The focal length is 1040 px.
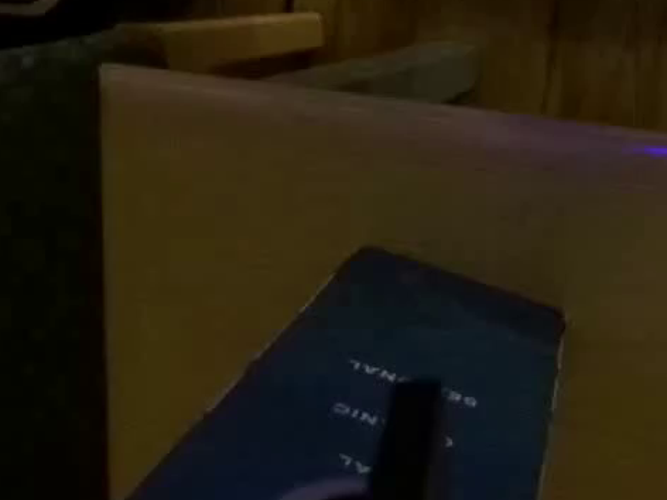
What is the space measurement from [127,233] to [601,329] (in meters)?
0.251

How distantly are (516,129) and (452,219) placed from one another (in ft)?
0.180

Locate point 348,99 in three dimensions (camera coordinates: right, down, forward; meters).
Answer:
(0.009, -0.075, 0.537)

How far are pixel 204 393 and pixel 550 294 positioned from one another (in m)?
0.198

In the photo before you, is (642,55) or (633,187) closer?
(633,187)

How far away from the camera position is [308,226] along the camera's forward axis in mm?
544

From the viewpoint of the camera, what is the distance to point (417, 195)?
0.523 meters

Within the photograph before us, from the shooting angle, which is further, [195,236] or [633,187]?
[195,236]

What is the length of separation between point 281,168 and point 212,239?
54 millimetres

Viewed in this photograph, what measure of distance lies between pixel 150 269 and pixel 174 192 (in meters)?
0.044

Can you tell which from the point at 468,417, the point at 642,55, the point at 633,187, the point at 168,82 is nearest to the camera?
the point at 468,417

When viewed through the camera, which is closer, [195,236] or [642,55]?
[195,236]

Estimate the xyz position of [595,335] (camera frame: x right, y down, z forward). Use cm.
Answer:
(13.2, 4.3, 51.1)

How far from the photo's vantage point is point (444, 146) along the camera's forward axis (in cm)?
51.4

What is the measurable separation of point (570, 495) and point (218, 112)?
267 millimetres

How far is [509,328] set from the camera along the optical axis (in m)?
0.464

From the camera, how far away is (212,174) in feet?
1.810

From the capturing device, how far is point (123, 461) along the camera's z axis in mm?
606

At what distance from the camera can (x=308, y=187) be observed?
1.767 feet

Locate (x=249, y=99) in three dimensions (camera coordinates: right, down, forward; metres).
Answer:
(-0.040, -0.074, 0.541)

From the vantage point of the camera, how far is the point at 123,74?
0.557m

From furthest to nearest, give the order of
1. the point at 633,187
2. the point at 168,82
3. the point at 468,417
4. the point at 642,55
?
1. the point at 642,55
2. the point at 168,82
3. the point at 633,187
4. the point at 468,417

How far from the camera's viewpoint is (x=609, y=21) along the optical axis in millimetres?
1212
